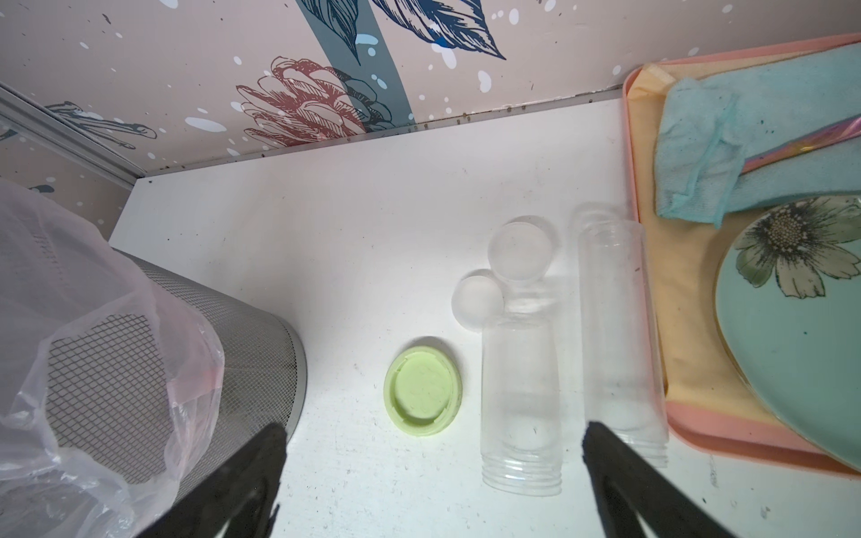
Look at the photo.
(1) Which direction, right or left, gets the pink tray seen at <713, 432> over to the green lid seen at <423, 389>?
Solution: left
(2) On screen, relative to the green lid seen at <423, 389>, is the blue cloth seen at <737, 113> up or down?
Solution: up
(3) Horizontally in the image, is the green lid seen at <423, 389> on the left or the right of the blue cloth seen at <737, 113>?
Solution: left
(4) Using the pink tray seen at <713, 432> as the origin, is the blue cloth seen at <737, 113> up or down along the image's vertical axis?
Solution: up
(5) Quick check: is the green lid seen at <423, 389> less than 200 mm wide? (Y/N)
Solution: Y
